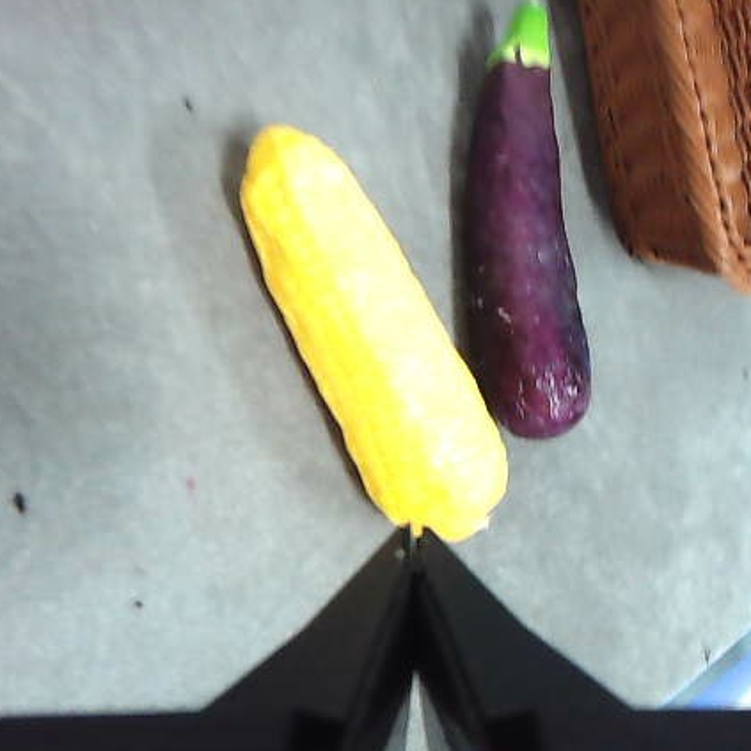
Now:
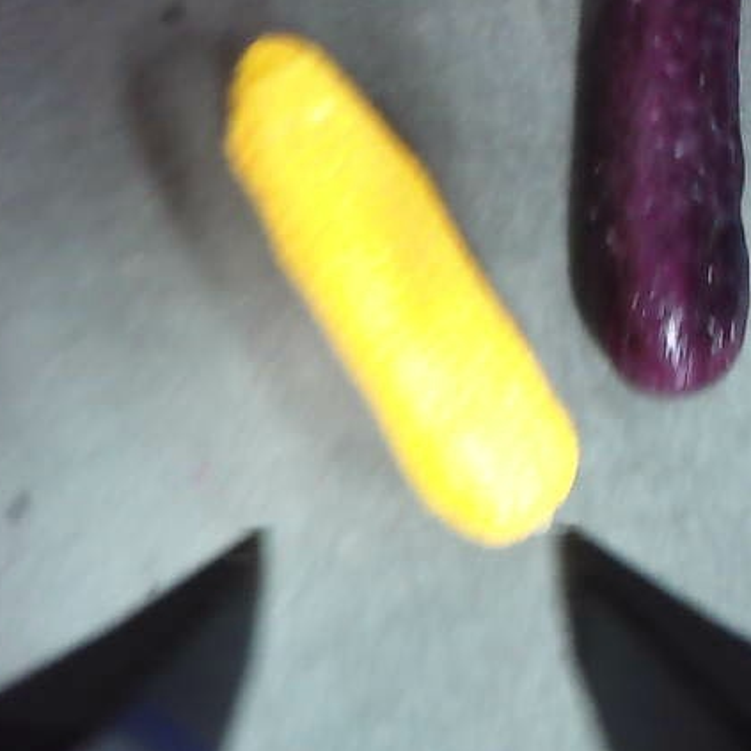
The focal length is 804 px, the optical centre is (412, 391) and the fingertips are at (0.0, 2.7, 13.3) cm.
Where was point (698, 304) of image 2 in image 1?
[566, 361]
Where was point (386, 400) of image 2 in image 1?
[374, 406]
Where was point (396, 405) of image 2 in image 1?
[387, 407]
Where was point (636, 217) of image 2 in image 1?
[520, 297]
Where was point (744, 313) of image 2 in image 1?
[588, 376]
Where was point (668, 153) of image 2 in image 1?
[535, 258]
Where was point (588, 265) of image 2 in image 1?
[476, 341]
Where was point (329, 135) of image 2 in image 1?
[339, 191]
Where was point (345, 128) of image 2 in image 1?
[350, 189]
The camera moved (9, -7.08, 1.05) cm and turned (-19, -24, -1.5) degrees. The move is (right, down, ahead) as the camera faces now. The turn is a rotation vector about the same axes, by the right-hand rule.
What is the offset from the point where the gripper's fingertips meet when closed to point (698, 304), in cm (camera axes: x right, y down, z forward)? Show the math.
In image 1: (566, 361)
Lens distortion: small
Without the rotation = (566, 361) rotated by (19, 24, 1.5) degrees = (1012, 50)
Parallax in x = 1012 − 698 = 314 px
Pixels from centre = 1012 − 412 = 600 px
Depth = (focal length × move right − pixels from centre × move ahead) ÷ parallax = (804 × 9 − 600 × 1.05) ÷ 314 = (7236 − 630) ÷ 314 = 6606 ÷ 314 = 21.0 cm
Right of the camera = (x − centre x) × depth ÷ focal length = (698 − 412) × 21.0 ÷ 804 = 7.5 cm
Down from the camera = (y − centre y) × depth ÷ focal length = (304 − 391) × 21.0 ÷ 804 = -2.3 cm
From the fingertips = (right, down, depth) − fingertips = (7.5, -2.3, 21.0) − (0.0, 2.7, 13.3) = (7.5, -5.0, 7.7) cm
Between the fingers? no
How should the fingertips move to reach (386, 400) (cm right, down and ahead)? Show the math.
In image 1: (374, 406)
Lens distortion: small
Without the rotation = (374, 406) rotated by (19, 24, 1.5) degrees = (740, 121)
Parallax in x = 740 − 386 = 354 px
Pixels from centre = 740 − 412 = 328 px
Depth = (focal length × move right − pixels from centre × move ahead) ÷ parallax = (804 × 9 − 328 × 1.05) ÷ 354 = (7236 − 344.4) ÷ 354 = 6891.6 ÷ 354 = 19.5 cm
Right of the camera = (x − centre x) × depth ÷ focal length = (386 − 412) × 19.5 ÷ 804 = -0.6 cm
Down from the camera = (y − centre y) × depth ÷ focal length = (400 − 391) × 19.5 ÷ 804 = 0.2 cm
From the fingertips = (right, down, depth) − fingertips = (-0.6, 0.2, 19.5) − (0.0, 2.7, 13.3) = (-0.6, -2.5, 6.2) cm
Between the fingers? no
